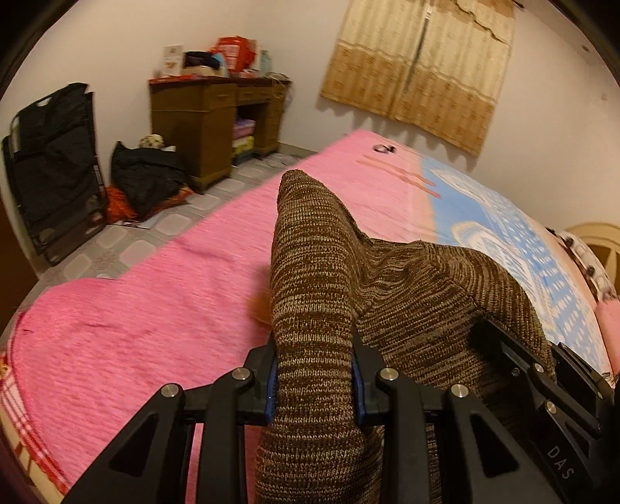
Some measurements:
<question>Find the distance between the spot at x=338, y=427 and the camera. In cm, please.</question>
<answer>7.2</answer>
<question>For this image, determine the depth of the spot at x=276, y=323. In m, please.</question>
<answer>0.111</answer>
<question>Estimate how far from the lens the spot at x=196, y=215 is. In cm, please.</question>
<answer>126.0</answer>
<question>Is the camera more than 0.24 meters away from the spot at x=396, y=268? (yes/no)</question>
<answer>no</answer>
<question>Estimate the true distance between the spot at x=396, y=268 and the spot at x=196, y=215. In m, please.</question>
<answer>1.344</answer>
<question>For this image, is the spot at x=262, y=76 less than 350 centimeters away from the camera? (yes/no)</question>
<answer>yes</answer>
